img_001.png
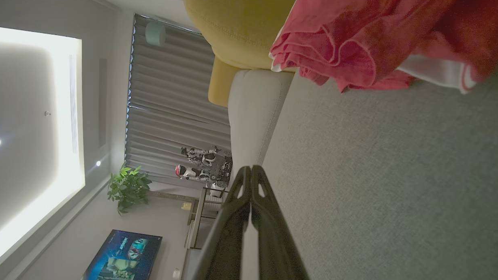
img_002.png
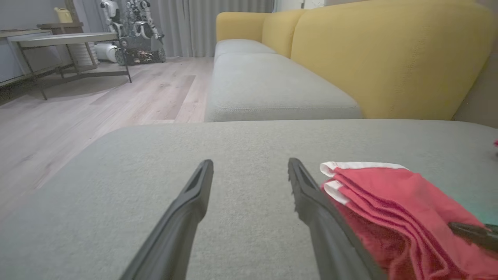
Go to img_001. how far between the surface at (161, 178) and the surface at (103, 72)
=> Approximately 2.22 meters.
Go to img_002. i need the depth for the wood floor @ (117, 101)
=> 1.52 meters from the camera.
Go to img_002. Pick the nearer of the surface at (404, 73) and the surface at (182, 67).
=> The surface at (404, 73) is closer to the camera.
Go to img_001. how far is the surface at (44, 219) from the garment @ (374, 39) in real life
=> It comes to 3.85 meters.
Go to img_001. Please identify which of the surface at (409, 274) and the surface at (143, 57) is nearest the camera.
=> Going with the surface at (409, 274).
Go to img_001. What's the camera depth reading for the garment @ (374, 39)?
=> Approximately 0.12 meters.
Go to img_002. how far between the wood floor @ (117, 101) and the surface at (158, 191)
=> Roughly 1.65 meters in a straight line.
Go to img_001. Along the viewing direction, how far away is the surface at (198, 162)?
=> Roughly 3.82 meters.
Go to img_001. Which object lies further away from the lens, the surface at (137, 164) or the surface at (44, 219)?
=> The surface at (137, 164) is the more distant one.
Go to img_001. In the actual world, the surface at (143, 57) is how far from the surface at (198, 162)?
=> Roughly 2.06 meters in a straight line.
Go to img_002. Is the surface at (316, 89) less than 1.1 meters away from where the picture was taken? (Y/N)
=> Y.
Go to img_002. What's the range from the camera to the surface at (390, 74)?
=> The camera is 0.61 meters from the surface at (390, 74).
